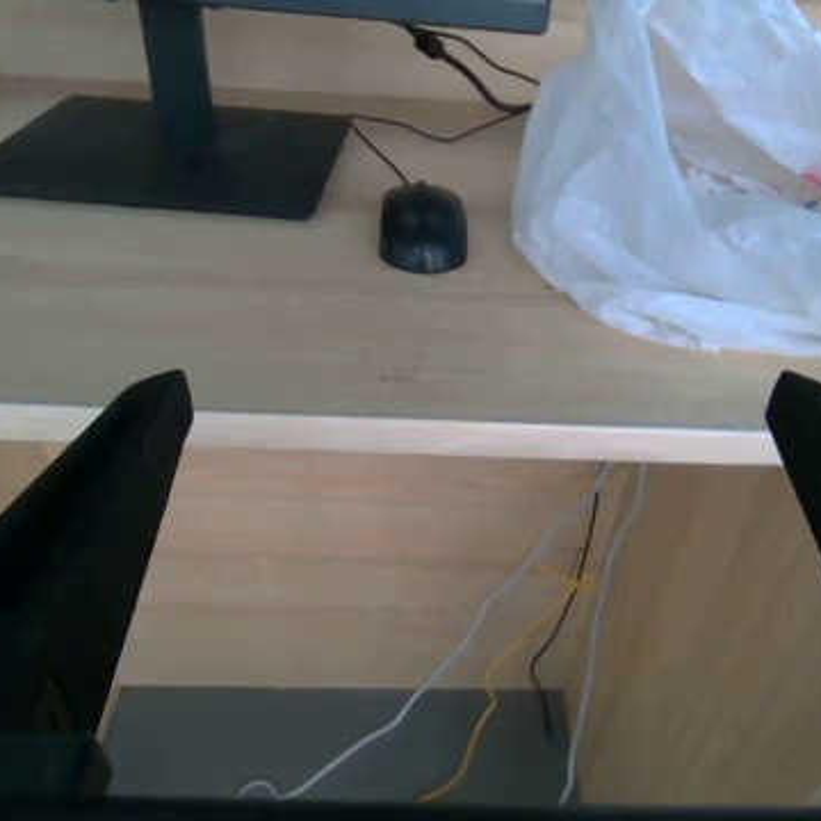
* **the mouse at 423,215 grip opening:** 1.9 in
